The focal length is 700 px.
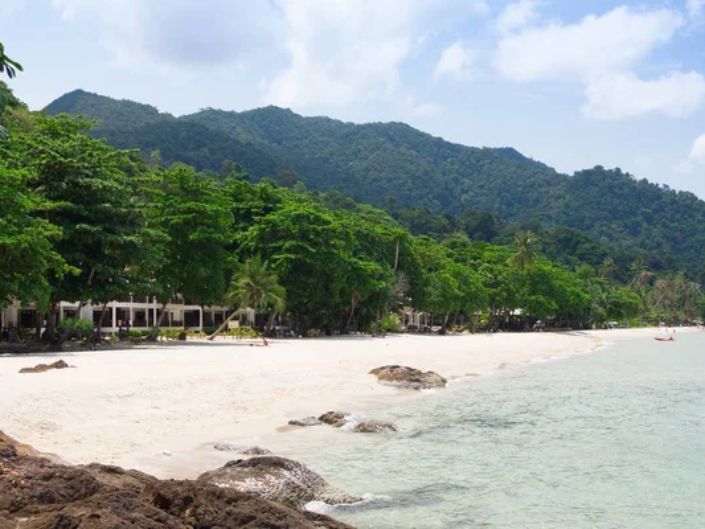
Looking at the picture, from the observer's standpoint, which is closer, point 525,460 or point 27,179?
point 525,460

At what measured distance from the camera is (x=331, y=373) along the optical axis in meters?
25.3

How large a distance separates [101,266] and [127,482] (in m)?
23.6

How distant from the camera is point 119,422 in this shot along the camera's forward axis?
13.5 metres

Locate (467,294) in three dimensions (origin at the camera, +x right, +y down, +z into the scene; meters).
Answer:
(11.10, 2.87, 67.43)

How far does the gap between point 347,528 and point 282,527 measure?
102 centimetres

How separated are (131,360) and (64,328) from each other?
8.54 metres

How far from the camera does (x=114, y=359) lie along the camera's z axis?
2396cm

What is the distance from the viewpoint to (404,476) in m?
11.3

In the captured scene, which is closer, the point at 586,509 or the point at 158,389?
the point at 586,509

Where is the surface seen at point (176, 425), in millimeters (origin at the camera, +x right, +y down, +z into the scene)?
(-3572, 3264, 14235)

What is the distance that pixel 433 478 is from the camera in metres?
11.4

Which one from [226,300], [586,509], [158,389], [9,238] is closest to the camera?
[586,509]

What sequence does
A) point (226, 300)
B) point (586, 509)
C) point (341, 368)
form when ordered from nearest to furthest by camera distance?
point (586, 509) < point (341, 368) < point (226, 300)

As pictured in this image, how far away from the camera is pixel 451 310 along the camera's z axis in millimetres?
65315

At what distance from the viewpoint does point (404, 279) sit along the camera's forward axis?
6147 cm

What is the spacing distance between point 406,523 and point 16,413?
7587 mm

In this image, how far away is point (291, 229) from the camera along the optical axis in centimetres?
4556

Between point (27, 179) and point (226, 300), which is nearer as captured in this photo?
point (27, 179)

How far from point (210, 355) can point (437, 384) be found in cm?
920

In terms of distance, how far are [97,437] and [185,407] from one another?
404 cm

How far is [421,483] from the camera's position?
36.3 feet

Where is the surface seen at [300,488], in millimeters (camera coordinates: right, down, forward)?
(-663, 2884, 9005)
